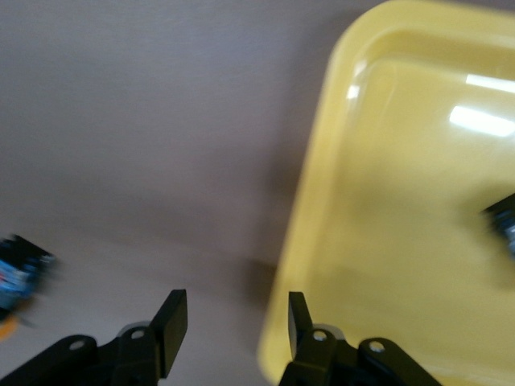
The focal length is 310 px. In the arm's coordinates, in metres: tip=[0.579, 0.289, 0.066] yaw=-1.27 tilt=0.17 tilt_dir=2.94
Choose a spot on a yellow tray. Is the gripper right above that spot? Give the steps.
Yellow tray: pixel (394, 256)
Spot straight below the gripper: (251, 250)
Offset right in the image ≈ 0.104 m
Offset up in the image ≈ -0.003 m
Image right, in the arm's axes = (cos(yaw), sin(yaw)) = (cos(-1.27), sin(-1.27)) = (0.296, -0.955)
Image up, in the arm's axes = (-sin(yaw), cos(yaw)) = (0.955, 0.296)
Move = offset right * image right + offset up * image up = 0.104 * (0.296, -0.955) + (-0.003) * (0.955, 0.296) = (0.028, -0.100) m
New position = tip + move = (0.579, 0.289) + (0.028, -0.100) = (0.607, 0.189) m
Length of the move = sqrt(0.028^2 + (-0.100)^2) = 0.104 m
Lined up (within 0.02 m)? 0.104 >= 0.02, so no
